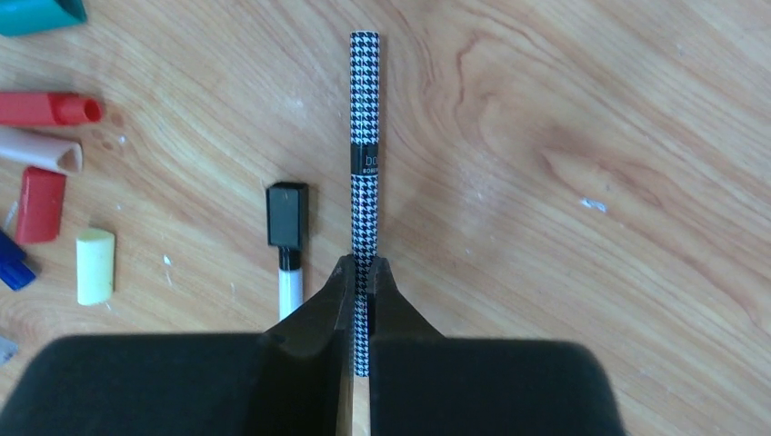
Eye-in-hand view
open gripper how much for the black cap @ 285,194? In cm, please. About 1.4 centimeters.
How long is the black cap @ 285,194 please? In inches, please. I'd guess 0.9 inches.
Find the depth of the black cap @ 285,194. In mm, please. Estimated at 136 millimeters.
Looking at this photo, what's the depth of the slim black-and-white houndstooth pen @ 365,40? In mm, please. Approximately 123 millimeters.
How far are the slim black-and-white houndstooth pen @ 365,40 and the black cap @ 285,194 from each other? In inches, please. Estimated: 2.3 inches.
